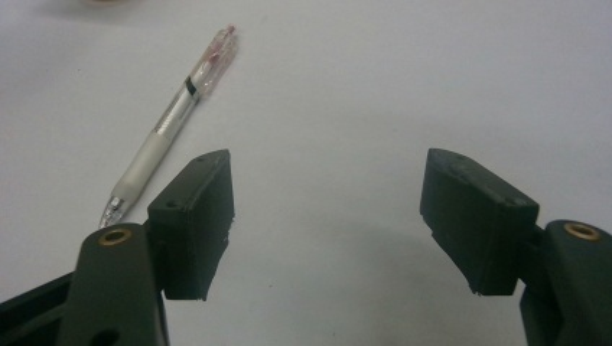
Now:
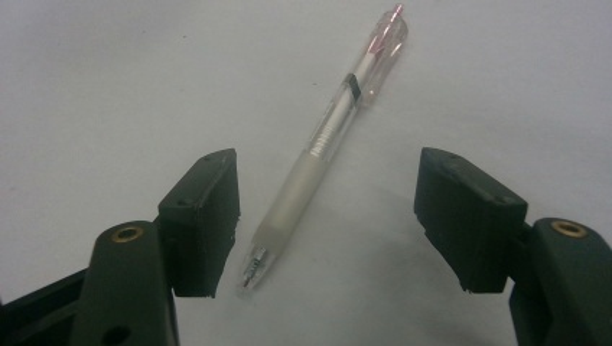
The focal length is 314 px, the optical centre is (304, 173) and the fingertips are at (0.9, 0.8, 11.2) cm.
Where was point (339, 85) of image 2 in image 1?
[181, 86]
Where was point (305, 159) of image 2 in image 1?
[153, 137]
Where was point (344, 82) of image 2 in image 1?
[183, 83]
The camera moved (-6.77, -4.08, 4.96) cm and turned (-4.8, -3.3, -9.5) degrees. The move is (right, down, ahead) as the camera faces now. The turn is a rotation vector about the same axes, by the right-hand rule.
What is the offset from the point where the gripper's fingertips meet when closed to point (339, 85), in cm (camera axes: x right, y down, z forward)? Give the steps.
In image 1: (181, 86)
Lens distortion: small
Without the rotation = (181, 86) rotated by (4.8, 3.3, 9.5) degrees = (216, 41)
Parallax in x = 216 - 339 = -123 px
Pixels from centre = 216 - 304 = -88 px
Depth = (focal length × move right - pixels from centre × move ahead) / parallax = (314 × (-6.77) - (-88) × 4.96) / (-123) = (-2125.78 - (-436.48)) / (-123) = -1689.3 / (-123) = 13.7 cm
Right of the camera = (x - centre x) × depth / focal length = (339 - 304) × 13.7 / 314 = 1.5 cm
Down from the camera = (y - centre y) × depth / focal length = (85 - 173) × 13.7 / 314 = -3.8 cm
From the fingertips = (right, down, depth) - fingertips = (1.5, -3.8, 13.7) - (0.9, 0.8, 11.2) = (0.6, -4.6, 2.5) cm
Between the fingers? no
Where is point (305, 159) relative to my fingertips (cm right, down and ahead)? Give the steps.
In image 1: (153, 137)
Lens distortion: small
Without the rotation = (153, 137) rotated by (4.8, 3.3, 9.5) degrees = (182, 88)
Parallax in x = 182 - 305 = -123 px
Pixels from centre = 182 - 304 = -122 px
Depth = (focal length × move right - pixels from centre × move ahead) / parallax = (314 × (-6.77) - (-122) × 4.96) / (-123) = (-2125.78 - (-605.12)) / (-123) = -1520.66 / (-123) = 12.4 cm
Right of the camera = (x - centre x) × depth / focal length = (305 - 304) × 12.4 / 314 = 0.0 cm
Down from the camera = (y - centre y) × depth / focal length = (159 - 173) × 12.4 / 314 = -0.6 cm
From the fingertips = (right, down, depth) - fingertips = (0.0, -0.6, 12.4) - (0.9, 0.8, 11.2) = (-0.9, -1.4, 1.2) cm
Between the fingers? no
